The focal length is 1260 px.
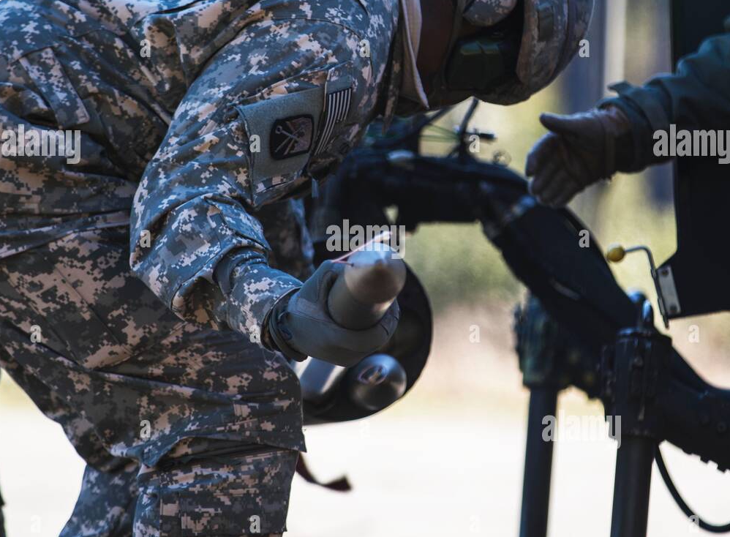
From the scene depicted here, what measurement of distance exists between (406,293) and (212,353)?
761mm

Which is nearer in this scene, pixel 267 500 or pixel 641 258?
pixel 267 500

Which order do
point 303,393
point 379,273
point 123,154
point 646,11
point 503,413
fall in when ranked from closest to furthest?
point 379,273, point 123,154, point 303,393, point 503,413, point 646,11

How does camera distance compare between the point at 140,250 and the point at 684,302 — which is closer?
the point at 140,250

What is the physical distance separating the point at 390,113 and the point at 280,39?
333 mm

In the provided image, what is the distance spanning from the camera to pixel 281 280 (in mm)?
1546

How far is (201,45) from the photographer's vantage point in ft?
6.13

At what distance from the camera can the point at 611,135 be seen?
250cm

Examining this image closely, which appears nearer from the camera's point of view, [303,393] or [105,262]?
[105,262]

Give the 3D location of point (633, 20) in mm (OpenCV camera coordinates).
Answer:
(2527, -2334, 11844)

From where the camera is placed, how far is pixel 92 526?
2051 mm

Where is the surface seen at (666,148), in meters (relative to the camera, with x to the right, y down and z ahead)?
(0.59, -0.23, 2.45)

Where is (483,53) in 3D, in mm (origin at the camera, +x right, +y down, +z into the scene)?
(193, -352, 2054)

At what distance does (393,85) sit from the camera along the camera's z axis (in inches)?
79.6

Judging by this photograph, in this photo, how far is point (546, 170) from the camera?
259 cm

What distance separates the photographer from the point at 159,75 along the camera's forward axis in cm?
195

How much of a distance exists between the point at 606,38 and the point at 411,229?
23.8 feet

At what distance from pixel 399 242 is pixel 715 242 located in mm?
638

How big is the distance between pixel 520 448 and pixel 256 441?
4.72m

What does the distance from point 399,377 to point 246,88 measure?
2.89 feet

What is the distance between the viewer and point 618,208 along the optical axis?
10.3 m

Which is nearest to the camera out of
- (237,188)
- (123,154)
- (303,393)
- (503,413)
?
(237,188)

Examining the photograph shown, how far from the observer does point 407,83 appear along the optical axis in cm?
203
